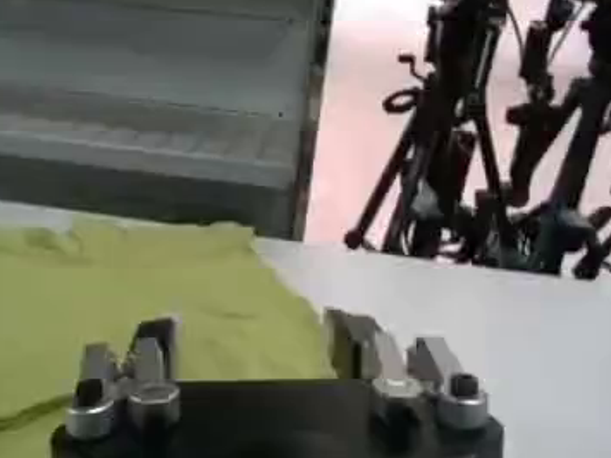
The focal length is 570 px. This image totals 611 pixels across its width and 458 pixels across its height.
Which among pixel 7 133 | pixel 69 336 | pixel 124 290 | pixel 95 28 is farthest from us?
pixel 95 28

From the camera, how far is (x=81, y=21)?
3.909ft

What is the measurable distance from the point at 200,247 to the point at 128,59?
0.912 meters

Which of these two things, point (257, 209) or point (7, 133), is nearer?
point (7, 133)

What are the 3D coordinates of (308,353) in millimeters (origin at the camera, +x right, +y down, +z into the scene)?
(1, 72, 336)

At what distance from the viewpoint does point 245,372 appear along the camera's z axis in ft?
1.017

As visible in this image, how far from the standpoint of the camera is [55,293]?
0.356m

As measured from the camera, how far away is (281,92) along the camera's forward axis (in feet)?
4.058

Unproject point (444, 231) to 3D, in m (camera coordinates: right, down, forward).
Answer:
(0.232, 0.004, 0.995)

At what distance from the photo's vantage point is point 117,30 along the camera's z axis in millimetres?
1196

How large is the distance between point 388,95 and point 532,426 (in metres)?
1.076

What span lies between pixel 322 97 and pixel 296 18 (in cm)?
17.3

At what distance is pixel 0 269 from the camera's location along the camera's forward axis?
14.74 inches

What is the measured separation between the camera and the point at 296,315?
14.63 inches

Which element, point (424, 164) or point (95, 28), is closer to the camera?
point (424, 164)

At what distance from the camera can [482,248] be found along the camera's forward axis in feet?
3.523

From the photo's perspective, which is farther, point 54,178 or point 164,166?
point 54,178

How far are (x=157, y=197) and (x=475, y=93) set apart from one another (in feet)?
2.390

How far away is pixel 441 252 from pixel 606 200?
1.710 feet

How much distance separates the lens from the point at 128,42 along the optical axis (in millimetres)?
1206

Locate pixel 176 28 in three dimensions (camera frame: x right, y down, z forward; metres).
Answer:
(-0.279, -0.432, 1.193)

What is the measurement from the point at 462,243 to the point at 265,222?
453 mm

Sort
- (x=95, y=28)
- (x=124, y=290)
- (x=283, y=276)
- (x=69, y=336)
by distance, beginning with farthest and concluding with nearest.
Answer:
1. (x=95, y=28)
2. (x=283, y=276)
3. (x=124, y=290)
4. (x=69, y=336)
